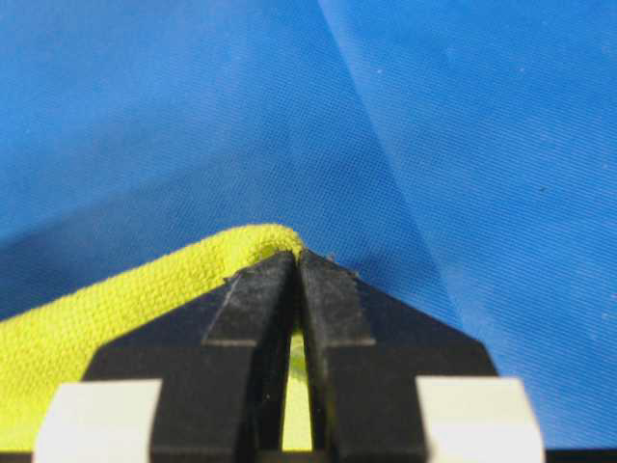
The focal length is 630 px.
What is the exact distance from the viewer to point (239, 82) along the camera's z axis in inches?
9.66

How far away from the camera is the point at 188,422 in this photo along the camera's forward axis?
0.08 metres

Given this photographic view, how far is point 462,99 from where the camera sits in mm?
242

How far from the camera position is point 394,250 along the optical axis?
23.1 centimetres

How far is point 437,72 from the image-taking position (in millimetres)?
245

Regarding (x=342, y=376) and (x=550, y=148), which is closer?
(x=342, y=376)

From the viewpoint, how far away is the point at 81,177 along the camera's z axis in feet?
0.78

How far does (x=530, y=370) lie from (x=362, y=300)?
0.445 feet

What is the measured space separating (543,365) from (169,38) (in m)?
0.19

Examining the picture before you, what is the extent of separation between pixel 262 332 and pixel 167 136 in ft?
0.54

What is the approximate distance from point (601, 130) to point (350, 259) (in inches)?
4.28

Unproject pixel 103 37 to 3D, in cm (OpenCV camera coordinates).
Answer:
(-8.0, -8.1, 24.9)

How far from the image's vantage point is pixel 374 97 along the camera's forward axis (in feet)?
0.80

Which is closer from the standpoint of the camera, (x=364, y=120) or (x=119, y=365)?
(x=119, y=365)

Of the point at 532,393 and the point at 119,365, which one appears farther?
the point at 532,393

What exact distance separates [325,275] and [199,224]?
11.6cm

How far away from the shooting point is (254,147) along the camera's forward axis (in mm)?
240

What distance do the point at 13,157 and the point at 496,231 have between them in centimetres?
18.4

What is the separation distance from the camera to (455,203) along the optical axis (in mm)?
234

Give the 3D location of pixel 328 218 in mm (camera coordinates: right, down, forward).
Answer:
(9, -8, 234)

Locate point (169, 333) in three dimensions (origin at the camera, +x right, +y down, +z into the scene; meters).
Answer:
(-0.019, 0.013, 0.090)
